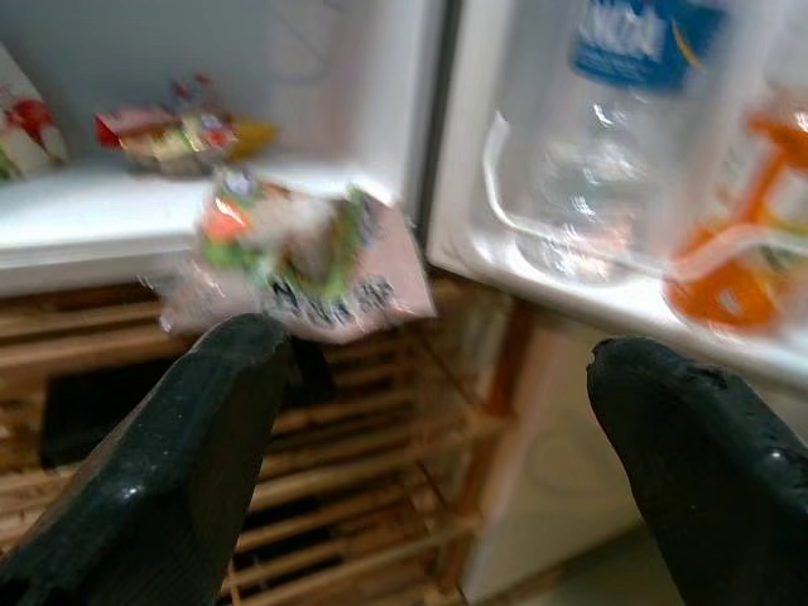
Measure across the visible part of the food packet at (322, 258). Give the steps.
Actual size ~ 14.7 cm
Endpoints: (196, 249), (420, 266)
Size in the image = sqrt((420 - 196)**2 + (266 - 249)**2) = 225 px
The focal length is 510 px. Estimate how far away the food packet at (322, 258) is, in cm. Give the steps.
Distance = focal length * actual size / size in the image = 510 * 14.7 / 225 = 33.3 cm
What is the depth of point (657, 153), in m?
0.25
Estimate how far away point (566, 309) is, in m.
0.29
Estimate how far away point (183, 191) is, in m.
0.41
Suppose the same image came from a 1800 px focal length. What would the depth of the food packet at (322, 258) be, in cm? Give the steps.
Distance = focal length * actual size / size in the image = 1800 * 14.7 / 225 = 117.6 cm
